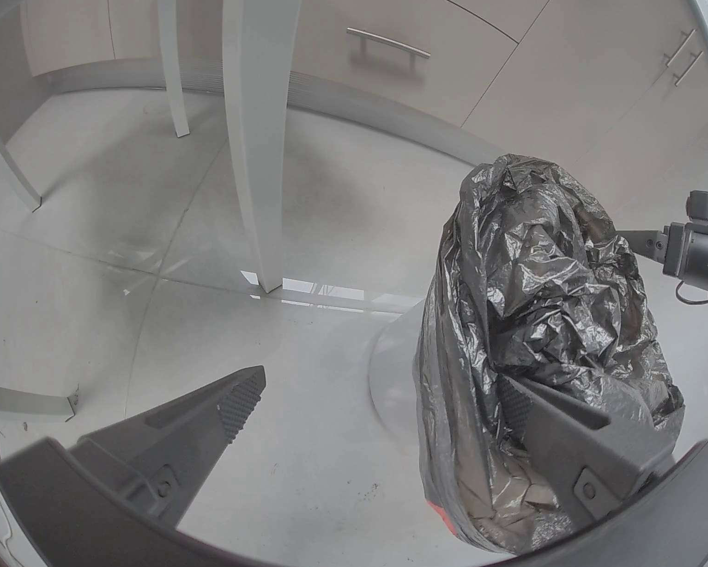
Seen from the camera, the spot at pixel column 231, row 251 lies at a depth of 307 millimeters.
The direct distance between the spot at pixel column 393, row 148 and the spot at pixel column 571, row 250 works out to 525 millimeters.
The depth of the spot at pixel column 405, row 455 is 269 millimeters.
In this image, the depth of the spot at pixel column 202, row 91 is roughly 426 millimeters.
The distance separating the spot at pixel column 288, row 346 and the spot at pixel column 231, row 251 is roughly 149 millimeters.
